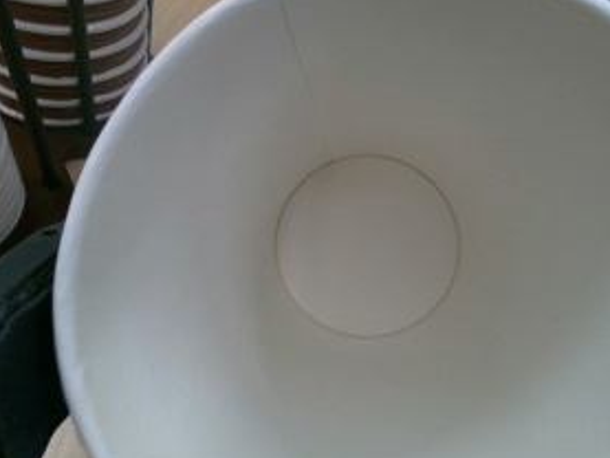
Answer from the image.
Question: Next, the distance between the surface at 135,73 and the surface at 67,86.
a) 83 mm b) 183 mm c) 38 mm d) 402 mm
Answer: c

Question: From the camera, how far is the surface at 122,34?
a) 462 mm b) 220 mm
Answer: b

Question: Camera distance of the surface at 104,86?
a) 235 mm b) 436 mm c) 806 mm
Answer: a

Question: Taking depth into account, what's the distance between the surface at 42,203 and the surface at 34,166?
a) 107 mm b) 23 mm c) 49 mm d) 10 mm
Answer: b

Question: How far away from the viewer does the surface at 75,177 sit?
a) 1806 mm b) 477 mm c) 928 mm d) 245 mm
Answer: d

Question: Can you tell how far the surface at 135,73 is from the camera?
a) 454 mm b) 251 mm
Answer: b

